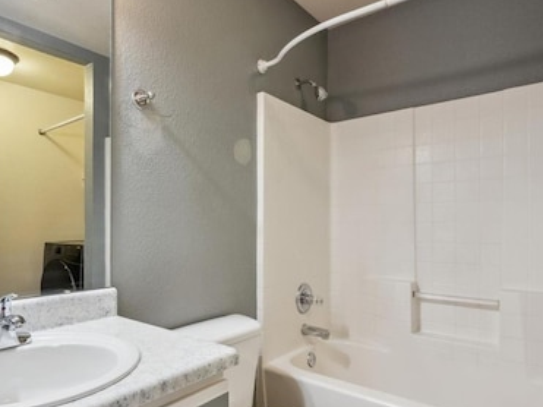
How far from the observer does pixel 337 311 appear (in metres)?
2.45

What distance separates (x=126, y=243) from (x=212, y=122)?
0.69 metres

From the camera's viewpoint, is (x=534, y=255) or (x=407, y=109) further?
(x=407, y=109)

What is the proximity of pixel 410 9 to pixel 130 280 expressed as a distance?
222 cm

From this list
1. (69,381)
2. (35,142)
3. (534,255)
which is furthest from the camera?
(534,255)

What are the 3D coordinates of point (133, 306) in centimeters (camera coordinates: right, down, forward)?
(-51, 38, 132)

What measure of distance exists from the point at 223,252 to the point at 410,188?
3.98 feet

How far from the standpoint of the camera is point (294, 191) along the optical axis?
2.21m

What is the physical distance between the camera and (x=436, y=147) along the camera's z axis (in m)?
2.29

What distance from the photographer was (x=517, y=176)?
2.08 meters

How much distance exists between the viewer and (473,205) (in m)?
2.16

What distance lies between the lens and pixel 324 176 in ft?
8.22

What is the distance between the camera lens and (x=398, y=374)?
2158 millimetres

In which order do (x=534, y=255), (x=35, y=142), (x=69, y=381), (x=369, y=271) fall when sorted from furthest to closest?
(x=369, y=271)
(x=534, y=255)
(x=35, y=142)
(x=69, y=381)

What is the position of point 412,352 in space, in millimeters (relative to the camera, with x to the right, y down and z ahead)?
(764, 836, 2170)

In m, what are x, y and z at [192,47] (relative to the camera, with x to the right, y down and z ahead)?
(-0.35, -0.65, 1.63)

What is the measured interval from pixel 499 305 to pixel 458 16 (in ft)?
5.12

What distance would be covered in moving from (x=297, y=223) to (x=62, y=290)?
1379 millimetres

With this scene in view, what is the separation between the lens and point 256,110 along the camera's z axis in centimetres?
198

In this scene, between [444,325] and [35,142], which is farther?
[444,325]

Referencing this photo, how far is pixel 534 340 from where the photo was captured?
1.94m

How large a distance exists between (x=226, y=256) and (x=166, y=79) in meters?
0.80

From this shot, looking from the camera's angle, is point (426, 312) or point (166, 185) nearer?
point (166, 185)
